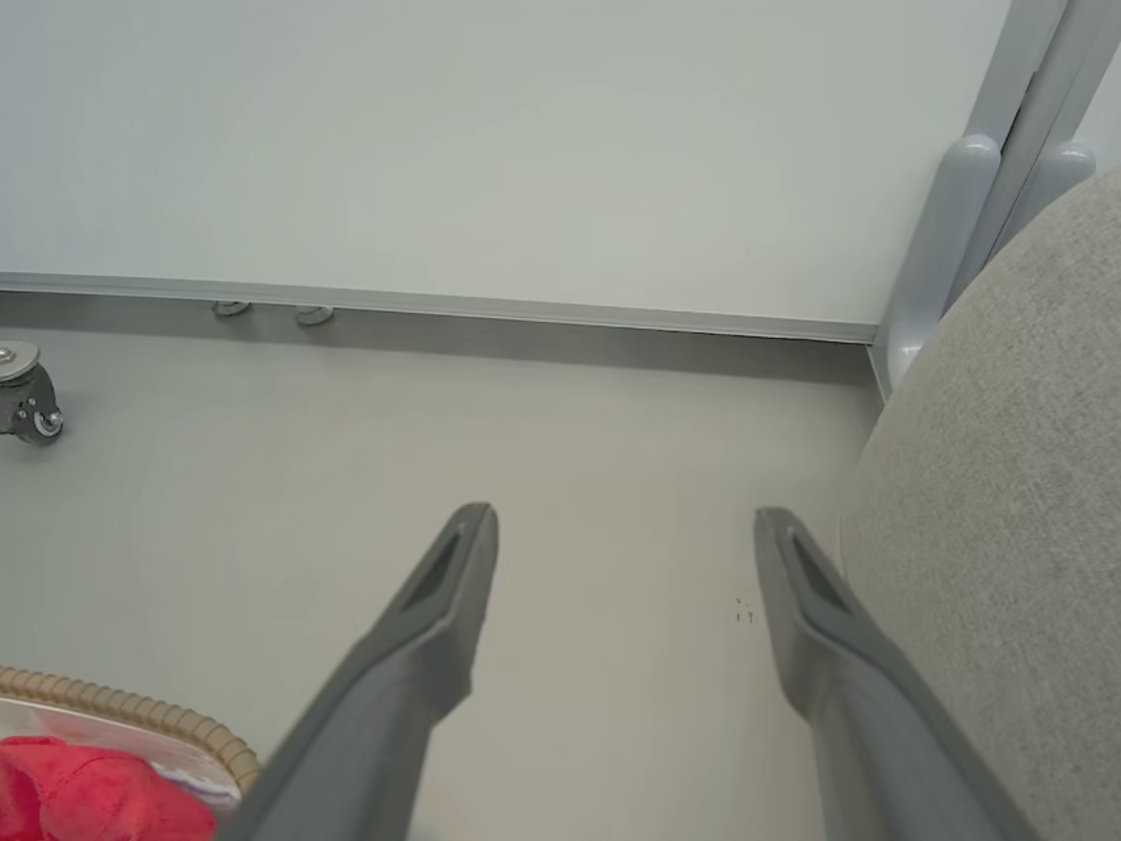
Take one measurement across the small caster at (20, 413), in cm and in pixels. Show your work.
True size: about 5.7 cm
Edges: (17, 437), (28, 370)
Size in pixels = sqrt((28 - 17)^2 + (437 - 370)^2) = 68 px
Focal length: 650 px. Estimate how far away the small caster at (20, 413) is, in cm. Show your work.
Depth = focal length * true size / size in pixels = 650 * 5.7 / 68 = 54.5 cm
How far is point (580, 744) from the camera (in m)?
0.393
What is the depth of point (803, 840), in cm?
35.9
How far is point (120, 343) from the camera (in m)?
0.656
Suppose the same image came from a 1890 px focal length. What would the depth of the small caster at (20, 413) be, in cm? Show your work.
Depth = focal length * true size / size in pixels = 1890 * 5.7 / 68 = 158.4 cm
